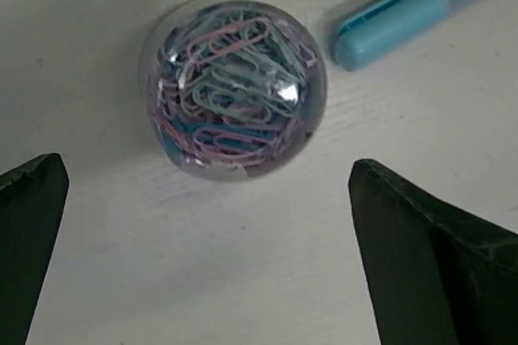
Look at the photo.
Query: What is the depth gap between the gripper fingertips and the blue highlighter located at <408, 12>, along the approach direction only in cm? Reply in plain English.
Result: Around 7.7 centimetres to go.
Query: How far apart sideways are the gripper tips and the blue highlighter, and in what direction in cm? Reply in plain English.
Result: Around 7.6 centimetres right.
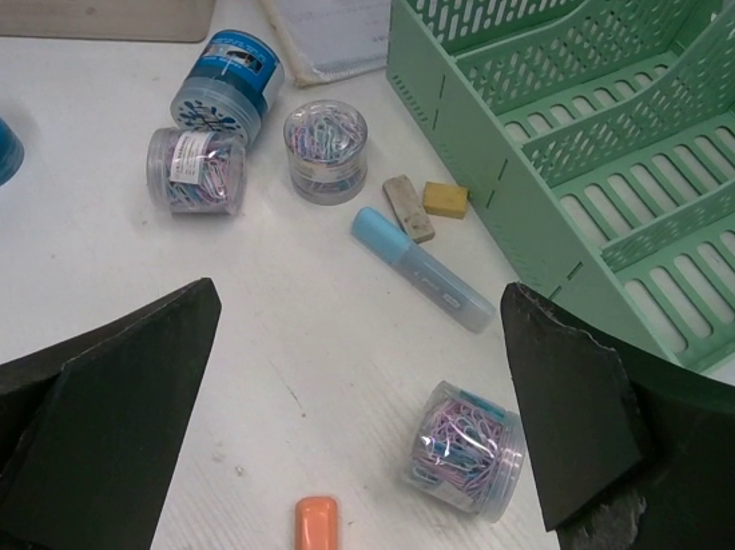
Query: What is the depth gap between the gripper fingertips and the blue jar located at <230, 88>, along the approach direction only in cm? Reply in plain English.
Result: Around 23.4 centimetres to go.
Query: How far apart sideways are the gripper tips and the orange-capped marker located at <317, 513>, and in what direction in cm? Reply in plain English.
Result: Around 2.9 centimetres left.
